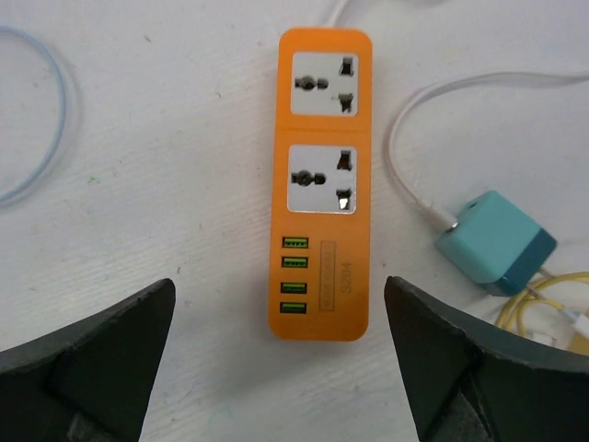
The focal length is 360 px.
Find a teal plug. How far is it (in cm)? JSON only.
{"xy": [500, 248], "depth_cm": 18.2}
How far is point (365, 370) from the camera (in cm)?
19.9
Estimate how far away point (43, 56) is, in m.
0.203
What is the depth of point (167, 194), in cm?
20.1
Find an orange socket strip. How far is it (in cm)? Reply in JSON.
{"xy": [319, 248], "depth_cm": 17.1}
